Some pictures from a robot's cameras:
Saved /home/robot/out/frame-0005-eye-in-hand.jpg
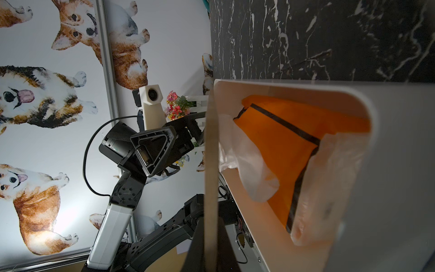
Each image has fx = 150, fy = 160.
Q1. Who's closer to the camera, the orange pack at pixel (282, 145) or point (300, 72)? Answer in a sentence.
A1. From the camera's viewpoint, the closer of the orange pack at pixel (282, 145) and point (300, 72) is the orange pack at pixel (282, 145).

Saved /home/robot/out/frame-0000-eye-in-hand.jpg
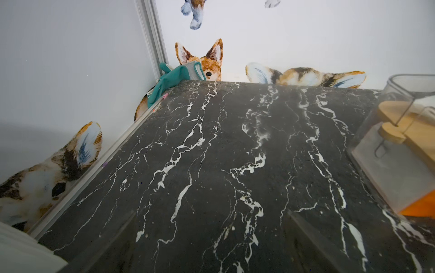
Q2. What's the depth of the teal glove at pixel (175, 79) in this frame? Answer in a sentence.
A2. The estimated depth of the teal glove at pixel (175, 79) from the camera is 43.7 centimetres.

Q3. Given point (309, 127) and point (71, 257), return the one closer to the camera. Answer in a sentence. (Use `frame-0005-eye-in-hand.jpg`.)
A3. Of point (309, 127) and point (71, 257), the one in front from the camera's view is point (309, 127).

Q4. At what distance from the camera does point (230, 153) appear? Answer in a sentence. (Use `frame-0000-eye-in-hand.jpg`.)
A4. Along the camera's viewing axis, point (230, 153) is 24.3 centimetres out.

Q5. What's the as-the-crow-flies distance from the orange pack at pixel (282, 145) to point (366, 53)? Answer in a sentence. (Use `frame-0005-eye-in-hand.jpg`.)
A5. The vector from the orange pack at pixel (282, 145) to point (366, 53) has a length of 9.7 centimetres.

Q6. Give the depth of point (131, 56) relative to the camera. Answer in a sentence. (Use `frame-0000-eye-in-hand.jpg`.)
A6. The distance between the lens and point (131, 56) is 34.9 centimetres.

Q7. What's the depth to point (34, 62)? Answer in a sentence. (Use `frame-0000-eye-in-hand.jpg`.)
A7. The camera depth at point (34, 62) is 19.5 centimetres.

